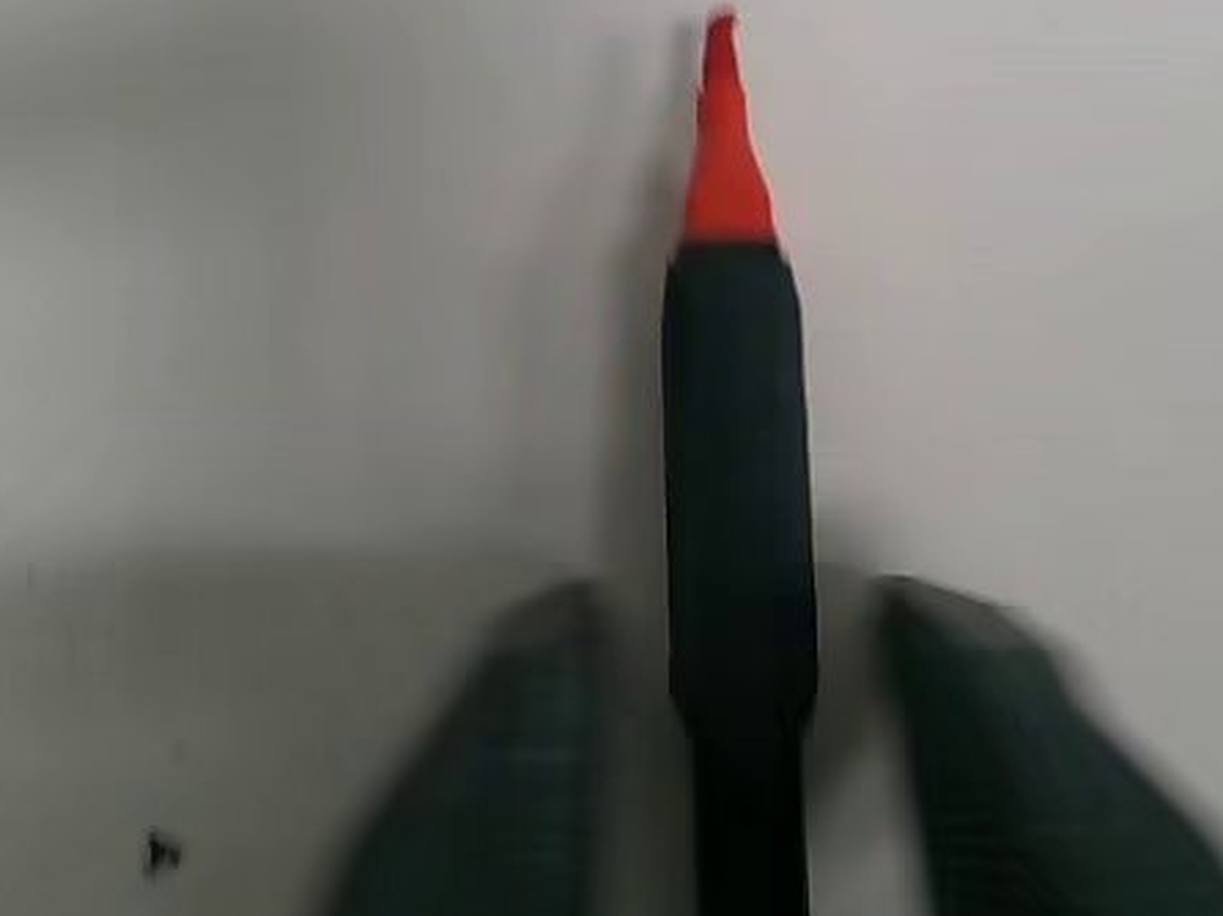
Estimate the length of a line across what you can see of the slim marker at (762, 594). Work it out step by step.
Physical span ~ 1.3 cm
Opposite edges: (667, 597), (815, 593)
Apparent span = sqrt((815 - 667)**2 + (597 - 593)**2) = 148 px
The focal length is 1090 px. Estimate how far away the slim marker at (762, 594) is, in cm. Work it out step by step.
Depth = focal length * physical span / apparent span = 1090 * 1.3 / 148 = 9.6 cm
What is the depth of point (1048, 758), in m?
0.07
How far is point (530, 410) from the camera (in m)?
0.11
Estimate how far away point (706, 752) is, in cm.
9.1
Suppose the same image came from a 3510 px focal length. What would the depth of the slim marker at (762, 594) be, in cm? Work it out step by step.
Depth = focal length * physical span / apparent span = 3510 * 1.3 / 148 = 30.8 cm
